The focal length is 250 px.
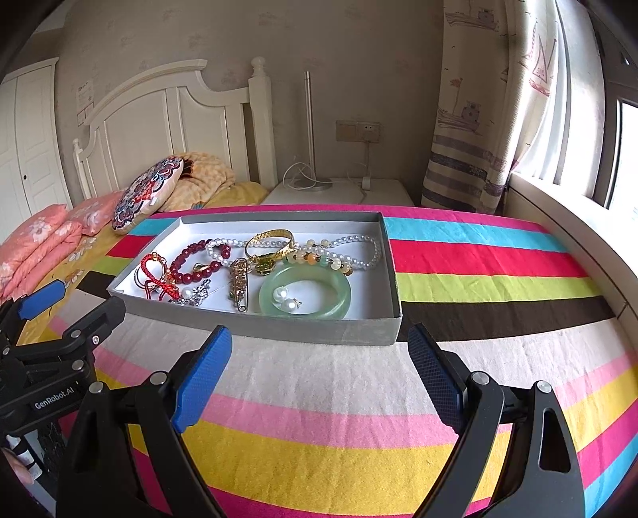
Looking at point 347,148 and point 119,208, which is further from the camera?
point 347,148

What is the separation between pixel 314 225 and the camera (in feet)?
1.01

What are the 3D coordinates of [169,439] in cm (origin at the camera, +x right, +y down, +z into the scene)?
(-3.9, 4.5, 4.2)

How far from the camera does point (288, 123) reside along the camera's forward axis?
0.90 m

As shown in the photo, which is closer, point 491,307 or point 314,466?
point 314,466

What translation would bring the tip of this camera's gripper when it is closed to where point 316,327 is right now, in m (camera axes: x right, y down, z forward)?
(-0.004, 0.008, 0.039)

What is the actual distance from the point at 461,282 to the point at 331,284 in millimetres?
139

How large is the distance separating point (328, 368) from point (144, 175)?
1060 millimetres

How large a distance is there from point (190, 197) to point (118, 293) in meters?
0.71

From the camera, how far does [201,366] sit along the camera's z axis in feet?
0.25

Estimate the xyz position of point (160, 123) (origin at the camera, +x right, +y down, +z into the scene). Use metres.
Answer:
(-0.781, -0.684, 0.868)

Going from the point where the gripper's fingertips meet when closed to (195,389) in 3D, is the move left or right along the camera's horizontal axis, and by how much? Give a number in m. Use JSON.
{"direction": "left", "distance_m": 0.045}

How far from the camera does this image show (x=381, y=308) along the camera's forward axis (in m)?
0.20

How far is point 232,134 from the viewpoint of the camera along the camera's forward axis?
90.3 cm

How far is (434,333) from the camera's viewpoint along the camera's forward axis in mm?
182

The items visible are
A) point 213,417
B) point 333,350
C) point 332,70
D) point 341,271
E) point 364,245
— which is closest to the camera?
point 213,417

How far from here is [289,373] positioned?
16.2 centimetres

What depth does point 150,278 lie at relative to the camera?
0.634ft

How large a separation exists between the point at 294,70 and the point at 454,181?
0.74 m

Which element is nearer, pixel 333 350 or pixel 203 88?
pixel 333 350

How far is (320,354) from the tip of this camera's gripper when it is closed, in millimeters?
55

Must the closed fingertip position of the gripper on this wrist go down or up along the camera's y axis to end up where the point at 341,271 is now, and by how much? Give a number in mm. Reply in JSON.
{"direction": "up", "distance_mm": 30}

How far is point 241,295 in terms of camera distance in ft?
0.73

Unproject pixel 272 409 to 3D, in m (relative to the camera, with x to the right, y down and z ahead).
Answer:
(-0.032, 0.096, 0.139)

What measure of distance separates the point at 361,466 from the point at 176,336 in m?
0.18

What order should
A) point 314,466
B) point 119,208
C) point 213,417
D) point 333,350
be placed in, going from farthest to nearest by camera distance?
point 119,208 → point 333,350 → point 213,417 → point 314,466

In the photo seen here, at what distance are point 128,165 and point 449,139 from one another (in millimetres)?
1554
